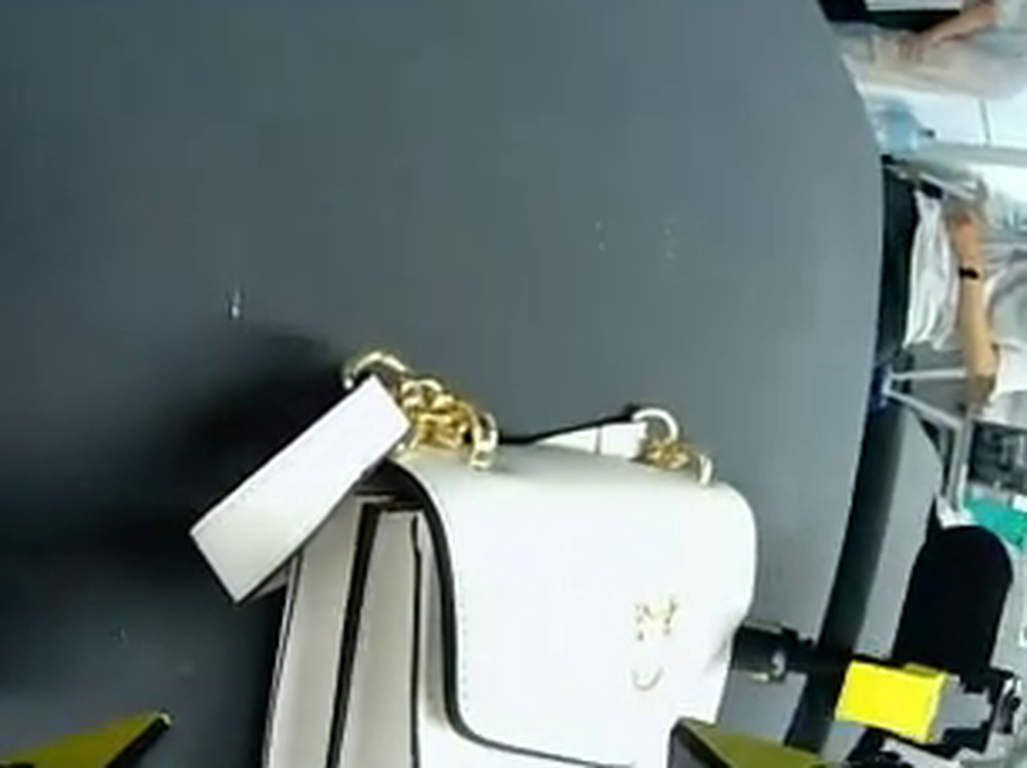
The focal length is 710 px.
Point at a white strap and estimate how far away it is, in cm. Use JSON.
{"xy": [274, 510], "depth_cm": 14.6}
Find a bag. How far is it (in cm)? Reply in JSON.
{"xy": [513, 611], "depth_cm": 16.2}
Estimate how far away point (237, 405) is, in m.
0.169
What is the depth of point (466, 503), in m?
0.154
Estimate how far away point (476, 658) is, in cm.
15.3
